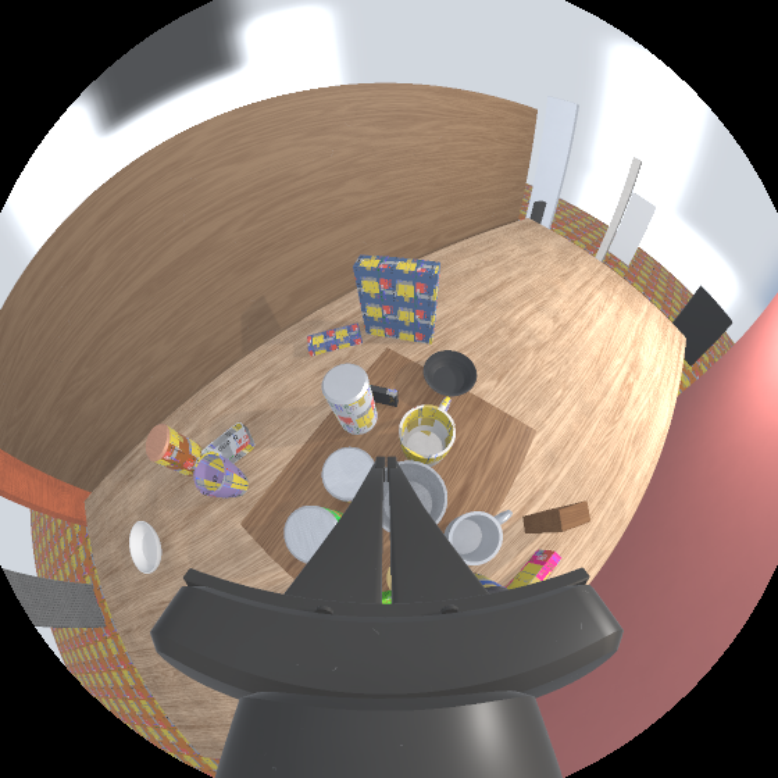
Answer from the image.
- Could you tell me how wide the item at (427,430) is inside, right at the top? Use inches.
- 2.8 inches.
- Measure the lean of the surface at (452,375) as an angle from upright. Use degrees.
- 89°.
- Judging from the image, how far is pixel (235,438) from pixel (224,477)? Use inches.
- 5.4 inches.
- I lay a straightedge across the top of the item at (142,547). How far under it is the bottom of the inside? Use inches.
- 1.0 inches.
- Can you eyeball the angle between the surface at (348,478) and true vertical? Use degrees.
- 90°.
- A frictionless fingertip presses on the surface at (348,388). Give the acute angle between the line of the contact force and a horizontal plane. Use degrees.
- 90°.
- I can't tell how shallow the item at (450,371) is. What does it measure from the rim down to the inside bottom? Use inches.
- 0.9 inches.
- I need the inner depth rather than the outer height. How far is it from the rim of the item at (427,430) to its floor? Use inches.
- 3.1 inches.
